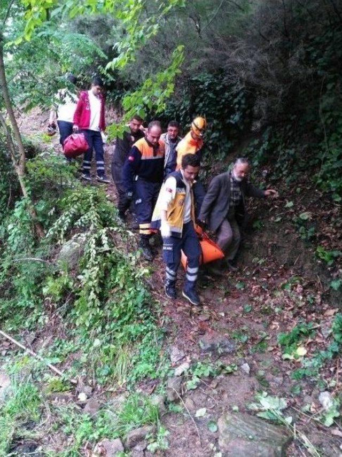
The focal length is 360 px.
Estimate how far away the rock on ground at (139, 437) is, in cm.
361.7
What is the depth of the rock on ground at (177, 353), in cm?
439.8
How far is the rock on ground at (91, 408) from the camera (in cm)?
413.3
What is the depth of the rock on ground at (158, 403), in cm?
388.5
